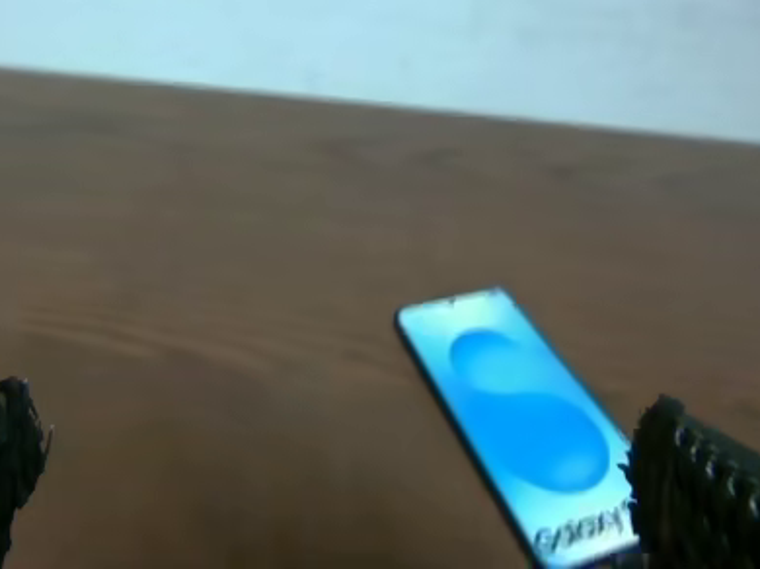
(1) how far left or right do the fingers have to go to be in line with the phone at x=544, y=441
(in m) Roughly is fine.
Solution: Something like 0.10 metres right.
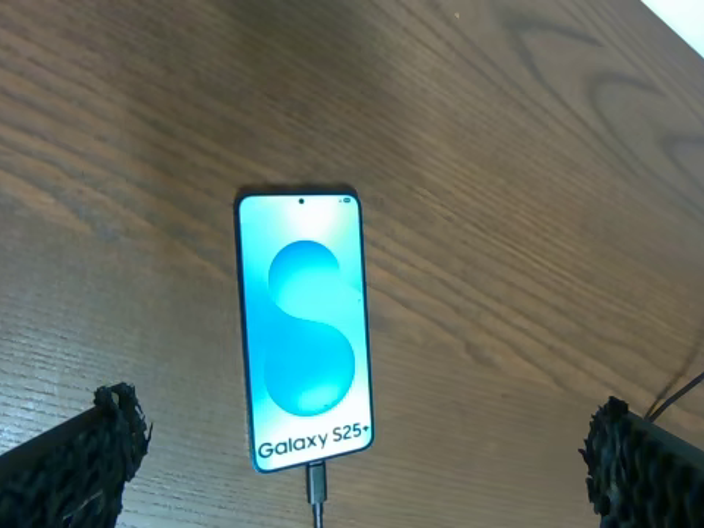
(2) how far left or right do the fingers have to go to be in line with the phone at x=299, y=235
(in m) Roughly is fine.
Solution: Something like 0.04 metres left.
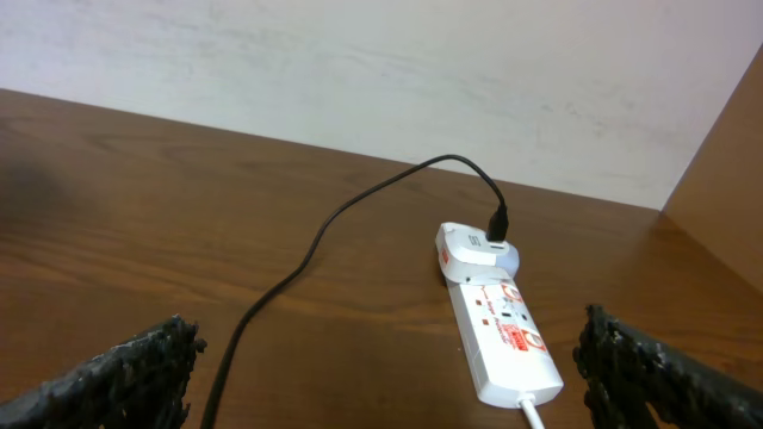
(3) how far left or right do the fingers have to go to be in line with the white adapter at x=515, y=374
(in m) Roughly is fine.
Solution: Something like 0.10 metres right.
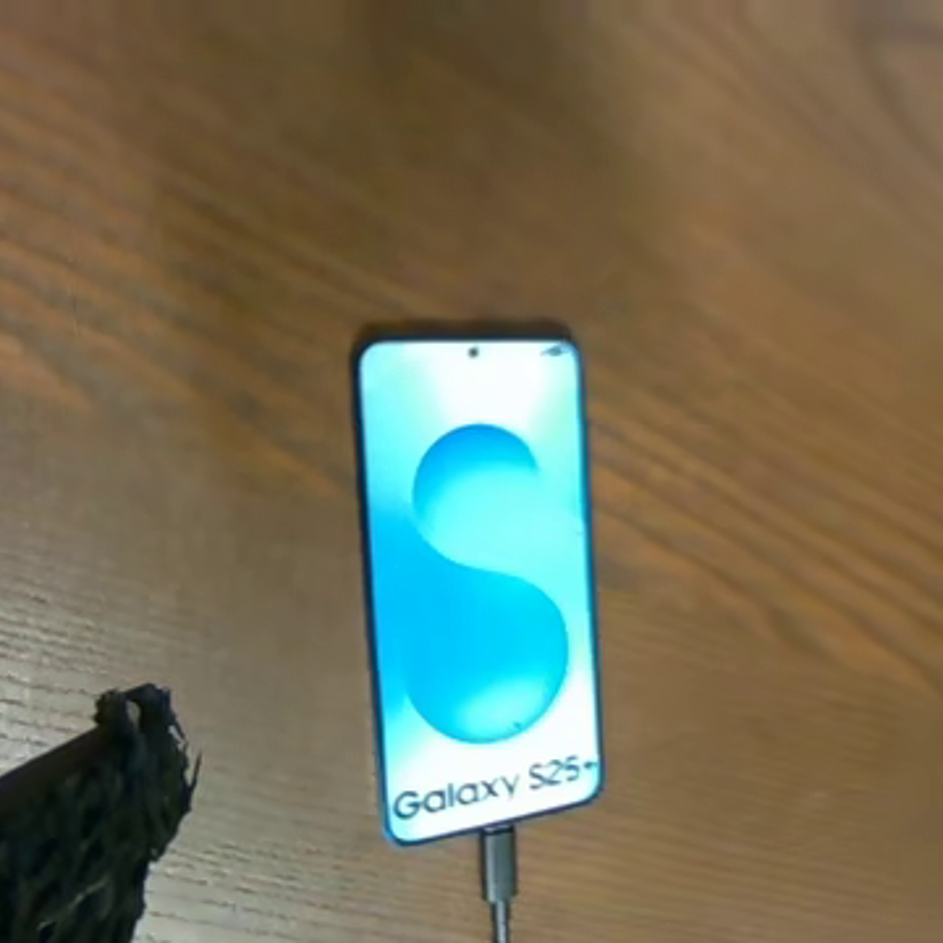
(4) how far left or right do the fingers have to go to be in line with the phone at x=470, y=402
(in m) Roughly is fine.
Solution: Something like 0.03 metres left.
